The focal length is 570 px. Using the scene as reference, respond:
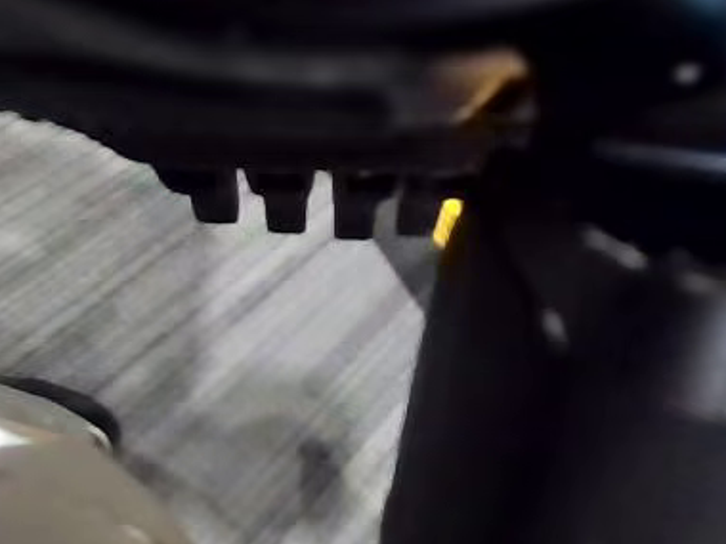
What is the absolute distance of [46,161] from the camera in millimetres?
575

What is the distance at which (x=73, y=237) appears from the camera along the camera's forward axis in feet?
1.918

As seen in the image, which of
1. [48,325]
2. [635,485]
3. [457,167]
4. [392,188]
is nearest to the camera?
[635,485]

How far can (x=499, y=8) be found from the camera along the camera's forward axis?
50 millimetres

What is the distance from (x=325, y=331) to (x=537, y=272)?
69.3cm

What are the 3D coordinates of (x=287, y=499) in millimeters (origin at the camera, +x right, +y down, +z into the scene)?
(-93, 280, 694)

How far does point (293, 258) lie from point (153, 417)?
248 millimetres

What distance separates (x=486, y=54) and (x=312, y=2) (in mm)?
16

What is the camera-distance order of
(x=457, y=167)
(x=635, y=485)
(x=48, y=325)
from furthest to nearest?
1. (x=48, y=325)
2. (x=457, y=167)
3. (x=635, y=485)

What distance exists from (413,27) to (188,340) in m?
0.633

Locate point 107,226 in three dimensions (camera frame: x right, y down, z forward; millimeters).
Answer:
(-277, -49, 603)

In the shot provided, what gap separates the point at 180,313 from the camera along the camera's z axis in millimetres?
638

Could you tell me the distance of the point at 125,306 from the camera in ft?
1.994

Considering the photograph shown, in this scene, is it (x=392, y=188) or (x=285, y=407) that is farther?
(x=285, y=407)

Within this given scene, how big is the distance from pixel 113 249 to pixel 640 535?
63.4 cm

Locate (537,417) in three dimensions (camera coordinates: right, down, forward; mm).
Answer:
(13, 11, 44)

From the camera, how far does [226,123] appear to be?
2.38 inches

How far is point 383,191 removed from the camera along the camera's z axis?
118mm

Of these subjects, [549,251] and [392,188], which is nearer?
[549,251]

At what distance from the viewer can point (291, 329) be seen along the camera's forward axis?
2.323 ft

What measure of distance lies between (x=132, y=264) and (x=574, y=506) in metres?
0.633

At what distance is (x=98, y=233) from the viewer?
1.961ft

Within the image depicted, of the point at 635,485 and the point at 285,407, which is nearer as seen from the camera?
the point at 635,485
